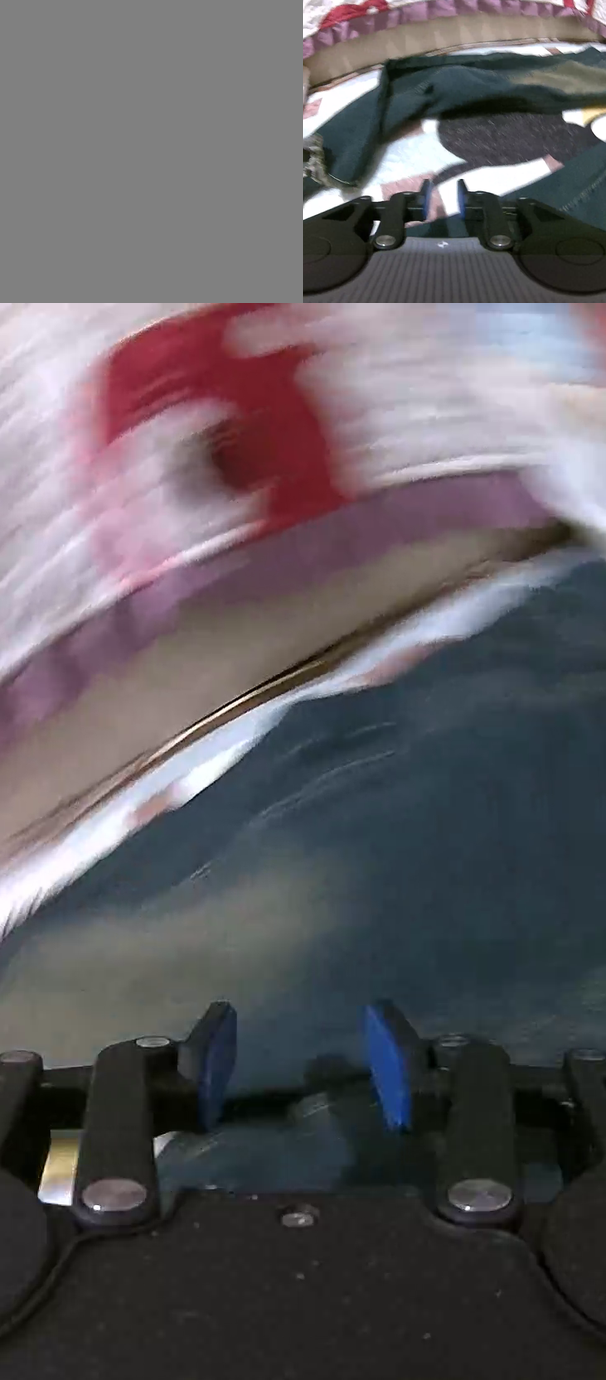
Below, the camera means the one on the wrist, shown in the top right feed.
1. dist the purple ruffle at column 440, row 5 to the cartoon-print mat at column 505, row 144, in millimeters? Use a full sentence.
distance from the purple ruffle at column 440, row 5 to the cartoon-print mat at column 505, row 144 is roughly 337 mm
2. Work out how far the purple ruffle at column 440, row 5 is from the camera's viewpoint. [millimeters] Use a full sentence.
In camera coordinates, the purple ruffle at column 440, row 5 has a depth of 339 mm.
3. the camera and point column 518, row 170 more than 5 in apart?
Yes
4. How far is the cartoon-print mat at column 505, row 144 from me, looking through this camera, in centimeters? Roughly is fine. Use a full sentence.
The camera sees the cartoon-print mat at column 505, row 144 at a depth of 24 cm.
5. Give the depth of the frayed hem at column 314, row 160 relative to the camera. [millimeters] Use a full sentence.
The frayed hem at column 314, row 160 is at a depth of 192 mm.
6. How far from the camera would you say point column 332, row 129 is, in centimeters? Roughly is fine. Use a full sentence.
The distance from the camera to point column 332, row 129 is 22 cm.
